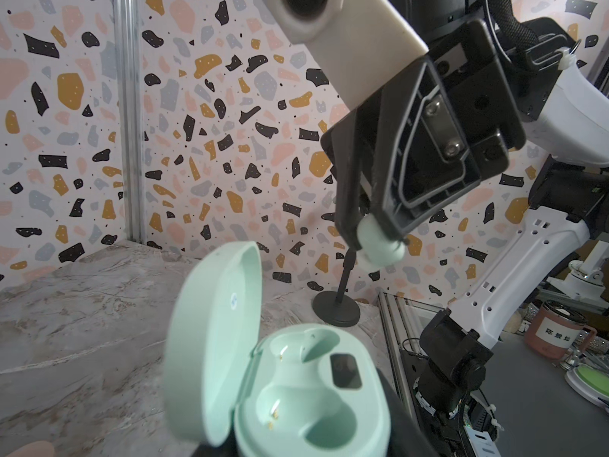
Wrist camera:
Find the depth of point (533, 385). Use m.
0.497 m.

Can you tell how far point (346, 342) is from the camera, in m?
0.086 m.

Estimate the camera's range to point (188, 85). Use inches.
25.6 in.

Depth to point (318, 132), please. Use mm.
645 mm.

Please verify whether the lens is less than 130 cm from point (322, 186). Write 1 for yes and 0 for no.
1

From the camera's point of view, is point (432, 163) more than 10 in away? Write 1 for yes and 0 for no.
0

